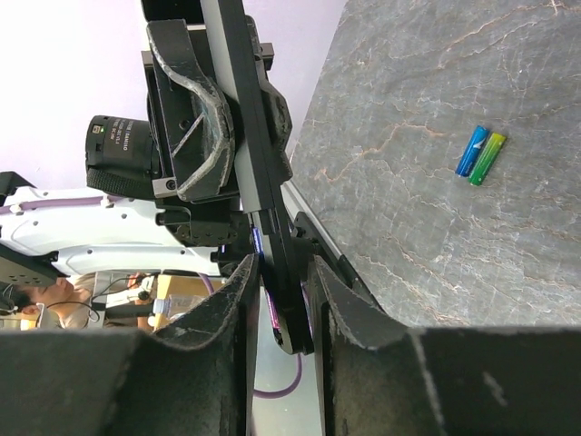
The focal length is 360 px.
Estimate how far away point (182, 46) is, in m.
0.19
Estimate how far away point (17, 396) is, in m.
0.03
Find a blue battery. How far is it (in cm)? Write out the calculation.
Pixel: (481, 133)
Opposite edges: (461, 175), (483, 127)
Size in the image = sqrt((483 - 461)^2 + (175 - 127)^2) = 53 px
Real size: about 4.2 cm
Depth = focal length * real size / size in the image = 360 * 4.2 / 53 = 28.5 cm
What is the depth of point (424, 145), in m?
0.36
